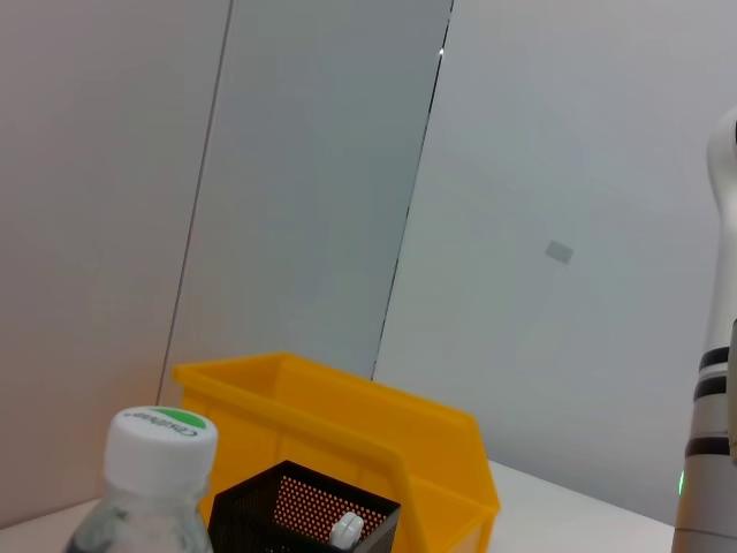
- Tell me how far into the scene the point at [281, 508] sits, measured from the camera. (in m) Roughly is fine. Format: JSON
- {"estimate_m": 0.39}
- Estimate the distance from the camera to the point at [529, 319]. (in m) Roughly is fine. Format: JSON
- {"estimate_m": 0.89}
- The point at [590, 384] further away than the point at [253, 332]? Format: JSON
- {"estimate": true}
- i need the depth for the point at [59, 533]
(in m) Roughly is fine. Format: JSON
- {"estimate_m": 0.48}
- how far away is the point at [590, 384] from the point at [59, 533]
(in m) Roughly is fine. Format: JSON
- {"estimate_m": 0.63}
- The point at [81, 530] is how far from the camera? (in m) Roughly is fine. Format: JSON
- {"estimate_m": 0.22}
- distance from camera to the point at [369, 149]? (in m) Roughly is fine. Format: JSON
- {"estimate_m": 0.79}
